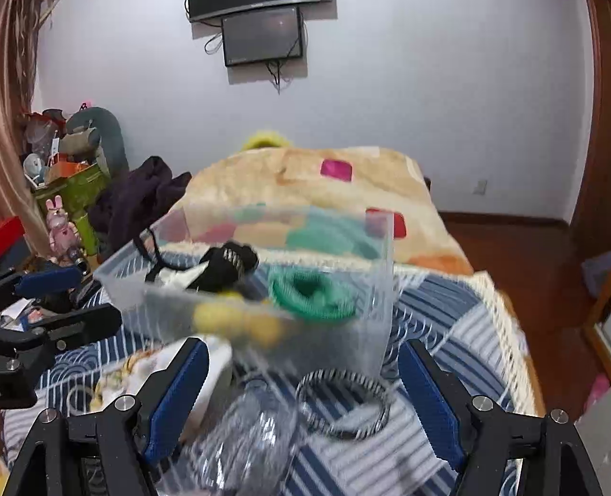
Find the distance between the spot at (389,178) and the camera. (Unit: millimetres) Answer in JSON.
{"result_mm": 763}

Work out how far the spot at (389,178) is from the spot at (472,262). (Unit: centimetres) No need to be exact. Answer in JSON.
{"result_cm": 88}

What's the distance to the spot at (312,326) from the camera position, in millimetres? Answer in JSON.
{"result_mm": 168}

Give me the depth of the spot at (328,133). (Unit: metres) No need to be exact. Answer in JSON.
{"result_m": 1.48}

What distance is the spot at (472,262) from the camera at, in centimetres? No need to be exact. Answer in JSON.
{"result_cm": 133}

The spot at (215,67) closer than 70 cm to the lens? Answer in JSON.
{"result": false}

